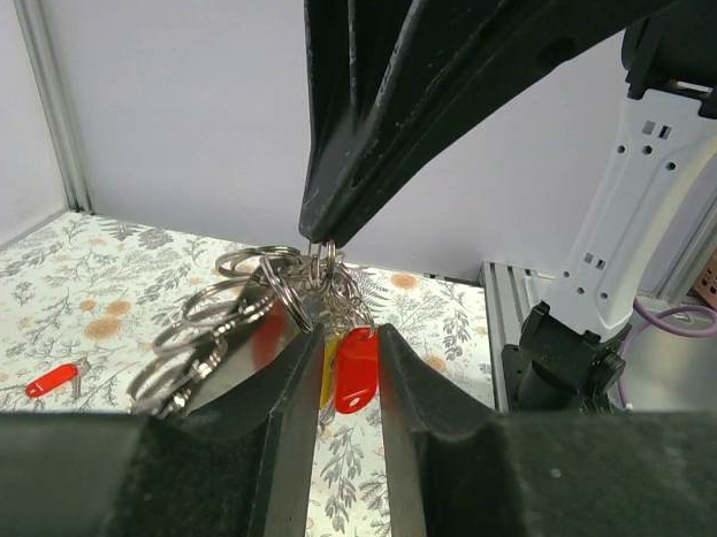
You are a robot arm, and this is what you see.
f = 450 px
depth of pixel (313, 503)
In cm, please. Approx. 38.4 cm
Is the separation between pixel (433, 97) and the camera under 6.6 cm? No
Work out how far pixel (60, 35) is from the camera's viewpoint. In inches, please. Approx. 26.8 in
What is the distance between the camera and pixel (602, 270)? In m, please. Approx. 0.359 m
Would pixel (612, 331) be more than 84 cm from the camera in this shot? No
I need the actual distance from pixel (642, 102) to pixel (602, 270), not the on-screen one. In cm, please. Approx. 12.8 cm
